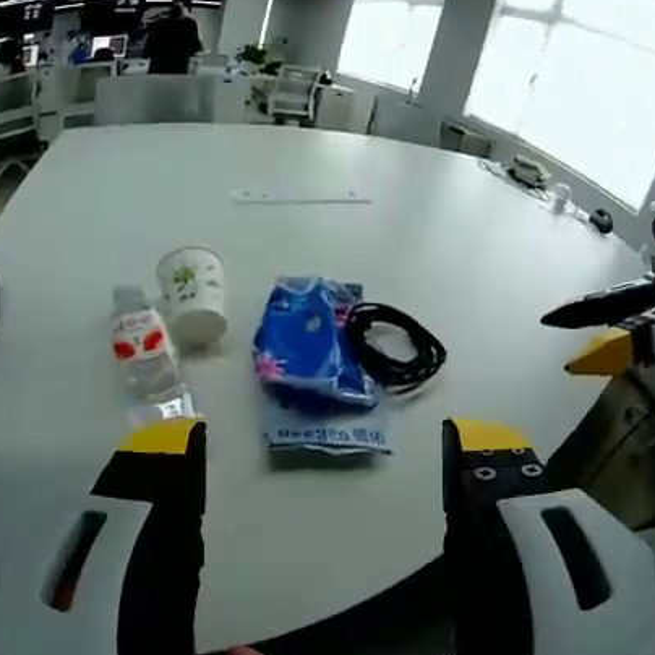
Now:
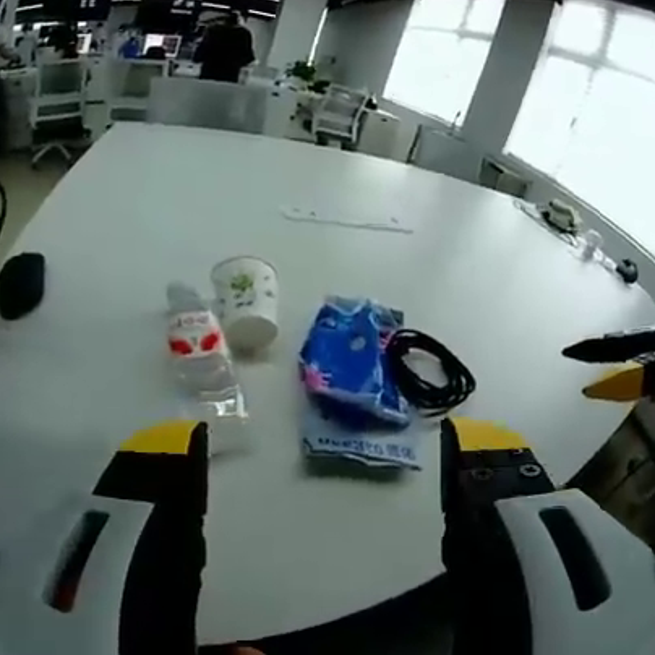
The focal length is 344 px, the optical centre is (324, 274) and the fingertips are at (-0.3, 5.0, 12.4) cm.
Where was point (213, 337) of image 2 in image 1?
[157, 336]
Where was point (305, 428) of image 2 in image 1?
[264, 421]
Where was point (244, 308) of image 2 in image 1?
[187, 302]
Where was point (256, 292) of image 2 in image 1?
[198, 283]
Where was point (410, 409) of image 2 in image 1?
[377, 388]
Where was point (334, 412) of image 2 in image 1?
[294, 400]
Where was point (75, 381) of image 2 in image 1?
[35, 399]
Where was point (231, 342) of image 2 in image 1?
[177, 339]
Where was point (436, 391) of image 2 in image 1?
[404, 366]
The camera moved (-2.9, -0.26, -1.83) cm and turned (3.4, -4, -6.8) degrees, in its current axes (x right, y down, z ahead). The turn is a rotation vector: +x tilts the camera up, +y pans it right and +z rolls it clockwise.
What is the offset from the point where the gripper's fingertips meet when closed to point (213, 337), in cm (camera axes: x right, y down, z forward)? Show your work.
In image 1: (157, 336)
Lens distortion: too large to triangulate
Depth ≈ 26.6 cm
Right of the camera ≈ -9.0 cm
Down from the camera ≈ 5.1 cm
From the fingertips = (right, down, depth) - fingertips = (-9.0, 5.1, 26.6) - (-0.3, 5.0, 12.4) = (-8.7, 0.1, 14.2) cm
Between the fingers? no
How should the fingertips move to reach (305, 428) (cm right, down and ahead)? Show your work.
In image 1: (264, 421)
Lens distortion: too large to triangulate
Depth ≈ 27.1 cm
Right of the camera ≈ -1.6 cm
Down from the camera ≈ 13.1 cm
From the fingertips = (right, down, depth) - fingertips = (-1.6, 13.1, 27.1) - (-0.3, 5.0, 12.4) = (-1.3, 8.1, 14.7) cm
Between the fingers? no
